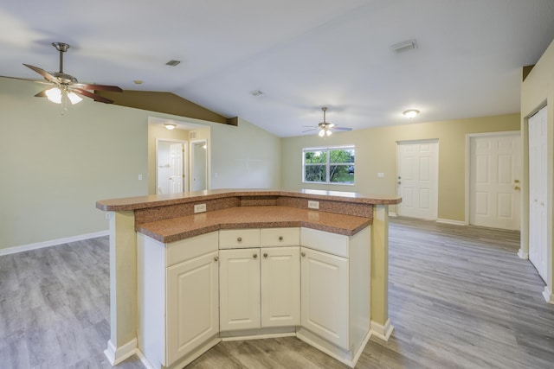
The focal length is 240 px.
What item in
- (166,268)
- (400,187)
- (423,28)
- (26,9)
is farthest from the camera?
(400,187)

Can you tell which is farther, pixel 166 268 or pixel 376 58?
pixel 376 58

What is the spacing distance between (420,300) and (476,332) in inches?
19.1

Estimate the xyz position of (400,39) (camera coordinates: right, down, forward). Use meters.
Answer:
(1.47, -1.73, 2.88)

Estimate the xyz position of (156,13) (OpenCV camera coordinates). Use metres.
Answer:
(-1.16, -1.65, 2.33)

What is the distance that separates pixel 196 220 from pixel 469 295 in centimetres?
267

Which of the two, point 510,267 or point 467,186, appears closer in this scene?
point 510,267

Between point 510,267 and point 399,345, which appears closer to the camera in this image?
point 399,345

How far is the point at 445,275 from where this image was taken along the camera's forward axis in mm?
2816

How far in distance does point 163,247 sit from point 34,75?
160 inches

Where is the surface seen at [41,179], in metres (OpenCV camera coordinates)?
(-3.70, -0.08, 3.81)

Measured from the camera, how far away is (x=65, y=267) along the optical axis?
3.05 meters

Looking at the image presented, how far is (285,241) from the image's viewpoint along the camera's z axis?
1.72m

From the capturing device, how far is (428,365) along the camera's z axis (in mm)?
1543

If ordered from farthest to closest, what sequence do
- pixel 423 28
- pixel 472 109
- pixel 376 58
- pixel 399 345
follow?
pixel 472 109
pixel 376 58
pixel 423 28
pixel 399 345

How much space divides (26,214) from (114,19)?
11.0ft

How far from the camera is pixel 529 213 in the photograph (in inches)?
125

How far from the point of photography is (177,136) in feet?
22.1

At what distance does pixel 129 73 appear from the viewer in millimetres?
3834

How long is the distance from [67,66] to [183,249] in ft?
11.8

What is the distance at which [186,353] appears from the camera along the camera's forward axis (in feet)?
4.98

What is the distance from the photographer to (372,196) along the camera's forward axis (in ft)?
6.23

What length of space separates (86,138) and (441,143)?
23.1ft
